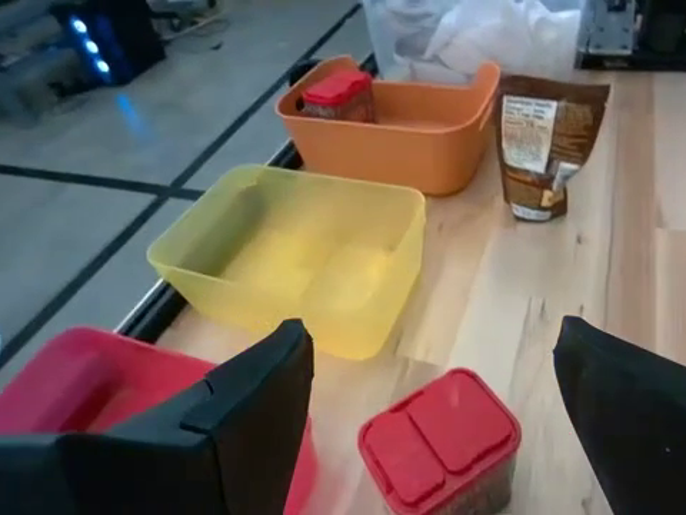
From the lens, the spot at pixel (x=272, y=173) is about 420 mm away.
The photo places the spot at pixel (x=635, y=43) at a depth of 565 mm.
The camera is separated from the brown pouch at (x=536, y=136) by 360 mm.
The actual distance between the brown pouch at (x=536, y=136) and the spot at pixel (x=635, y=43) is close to 354 mm.
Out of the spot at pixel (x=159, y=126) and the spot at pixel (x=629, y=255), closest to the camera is the spot at pixel (x=629, y=255).
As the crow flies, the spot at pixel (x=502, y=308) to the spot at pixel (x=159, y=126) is 2804 mm.
